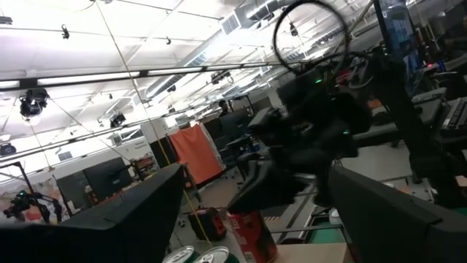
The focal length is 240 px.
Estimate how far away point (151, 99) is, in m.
4.920
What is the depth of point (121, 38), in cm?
324.7
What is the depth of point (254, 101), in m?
5.062
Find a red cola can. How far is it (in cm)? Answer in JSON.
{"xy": [250, 230], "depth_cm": 42.6}
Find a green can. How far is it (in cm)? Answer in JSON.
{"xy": [221, 252], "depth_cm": 29.1}
